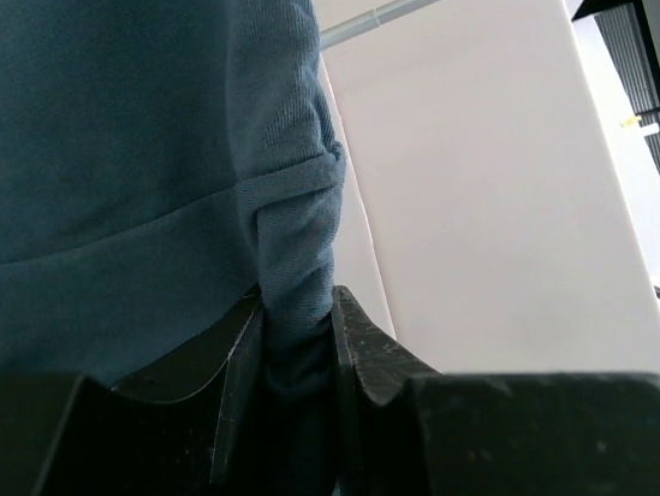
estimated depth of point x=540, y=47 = 0.716 meters
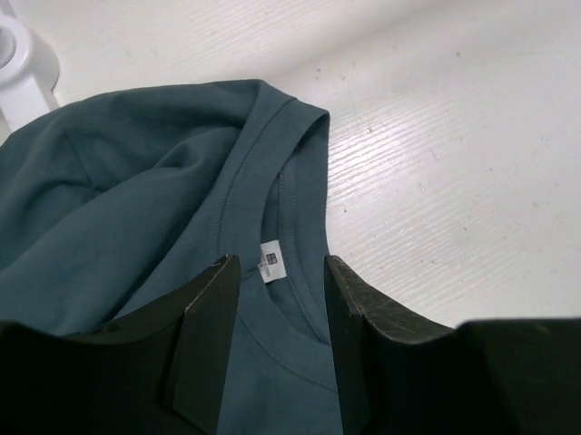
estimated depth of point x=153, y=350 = 0.061 meters
